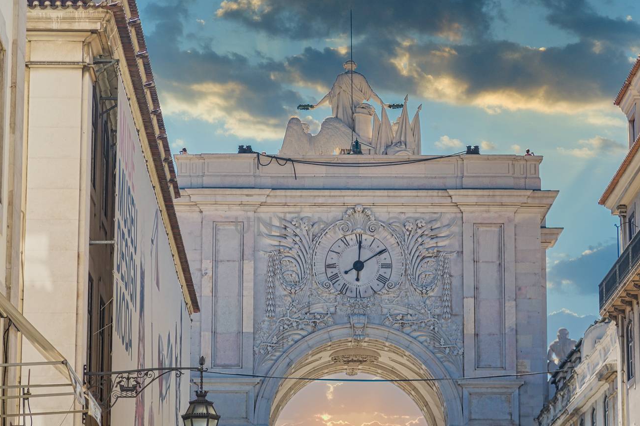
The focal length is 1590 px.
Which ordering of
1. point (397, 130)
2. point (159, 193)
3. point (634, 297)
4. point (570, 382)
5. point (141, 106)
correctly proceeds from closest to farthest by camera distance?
point (141, 106) → point (159, 193) → point (634, 297) → point (570, 382) → point (397, 130)

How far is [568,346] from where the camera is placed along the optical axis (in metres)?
72.6

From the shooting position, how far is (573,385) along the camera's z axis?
58.1 m

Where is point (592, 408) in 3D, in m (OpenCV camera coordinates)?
(9.21, 6.61, 53.44)

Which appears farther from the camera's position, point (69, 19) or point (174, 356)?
point (174, 356)

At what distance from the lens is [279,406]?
76.8 metres

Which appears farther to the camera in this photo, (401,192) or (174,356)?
(401,192)

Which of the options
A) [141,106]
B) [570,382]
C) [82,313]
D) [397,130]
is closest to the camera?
[82,313]

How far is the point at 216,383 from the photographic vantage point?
66.8 metres

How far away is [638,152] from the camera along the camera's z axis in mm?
45893

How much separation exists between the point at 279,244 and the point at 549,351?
13.7 m

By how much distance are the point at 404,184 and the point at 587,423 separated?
17963 mm

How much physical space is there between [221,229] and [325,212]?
4.55 meters

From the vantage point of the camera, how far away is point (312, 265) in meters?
68.5

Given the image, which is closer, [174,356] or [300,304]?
[174,356]

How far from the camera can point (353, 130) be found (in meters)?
72.5

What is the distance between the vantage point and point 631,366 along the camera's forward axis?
152 ft

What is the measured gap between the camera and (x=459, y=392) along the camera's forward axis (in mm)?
67361

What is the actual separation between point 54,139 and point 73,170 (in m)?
0.59

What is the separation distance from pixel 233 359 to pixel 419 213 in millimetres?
10173

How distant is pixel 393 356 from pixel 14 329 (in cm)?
5227

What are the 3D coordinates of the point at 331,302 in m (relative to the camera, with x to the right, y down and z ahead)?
(0.49, 3.86, 68.23)

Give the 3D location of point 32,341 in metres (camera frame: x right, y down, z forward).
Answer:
(-3.10, 1.39, 17.17)
